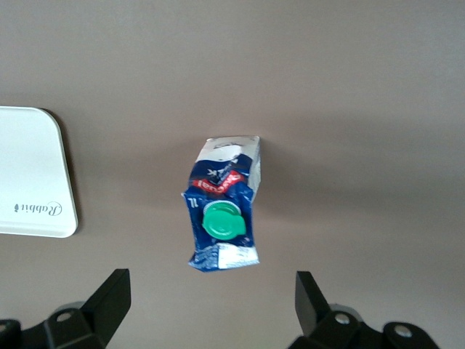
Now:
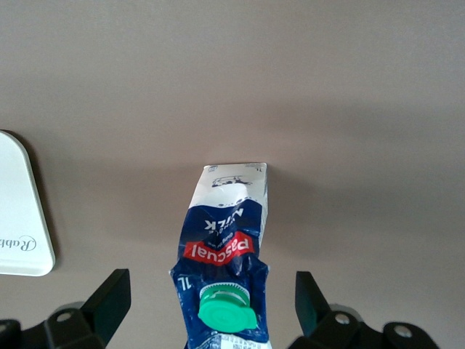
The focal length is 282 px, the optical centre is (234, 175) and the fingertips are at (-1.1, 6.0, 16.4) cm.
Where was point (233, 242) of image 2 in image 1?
[229, 177]
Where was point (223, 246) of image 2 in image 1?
[221, 182]
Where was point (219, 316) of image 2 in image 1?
[217, 225]
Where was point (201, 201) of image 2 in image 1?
[205, 157]
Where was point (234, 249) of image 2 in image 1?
[229, 181]
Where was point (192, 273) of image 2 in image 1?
[198, 194]
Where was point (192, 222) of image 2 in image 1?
[198, 170]
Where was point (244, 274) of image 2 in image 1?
[236, 195]
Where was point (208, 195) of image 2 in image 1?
[211, 153]
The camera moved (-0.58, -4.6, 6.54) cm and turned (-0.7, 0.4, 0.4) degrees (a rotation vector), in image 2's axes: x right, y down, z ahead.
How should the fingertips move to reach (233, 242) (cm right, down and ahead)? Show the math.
In image 1: (229, 177)
Lens distortion: small
Without the rotation = (229, 177) rotated by (0.7, -0.4, -0.4) degrees = (227, 174)
Parallax in y = 174 - 242 = -68 px
Pixels from centre = 174 - 175 = -1 px
Depth = (focal length × move down - pixels from centre × move ahead) / parallax = (282 × (-4.6) - (-1) × 6.54) / (-68) = (-1297.2 - (-6.54)) / (-68) = -1290.66 / (-68) = 19.0 cm
Right of the camera = (x - centre x) × depth / focal length = (233 - 234) × 19.0 / 282 = -0.1 cm
Down from the camera = (y - centre y) × depth / focal length = (242 - 175) × 19.0 / 282 = 4.5 cm
Offset = (right, down, depth) - fingertips = (-0.1, 4.5, 19.0) - (-1.1, 6.0, 16.4) = (1.0, -1.5, 2.6) cm
Between the fingers? no
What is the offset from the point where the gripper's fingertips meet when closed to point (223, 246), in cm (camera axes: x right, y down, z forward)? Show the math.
In image 1: (221, 182)
Lens distortion: small
Without the rotation = (221, 182) rotated by (0.7, -0.4, -0.4) degrees = (219, 179)
Parallax in y = 179 - 246 = -67 px
Pixels from centre = 179 - 175 = 4 px
Depth = (focal length × move down - pixels from centre × move ahead) / parallax = (282 × (-4.6) - 4 × 6.54) / (-67) = (-1297.2 - 26.16) / (-67) = -1323.36 / (-67) = 19.8 cm
Right of the camera = (x - centre x) × depth / focal length = (223 - 234) × 19.8 / 282 = -0.8 cm
Down from the camera = (y - centre y) × depth / focal length = (246 - 175) × 19.8 / 282 = 5.0 cm
Offset = (right, down, depth) - fingertips = (-0.8, 5.0, 19.8) - (-1.1, 6.0, 16.4) = (0.3, -1.0, 3.4) cm
Between the fingers? no
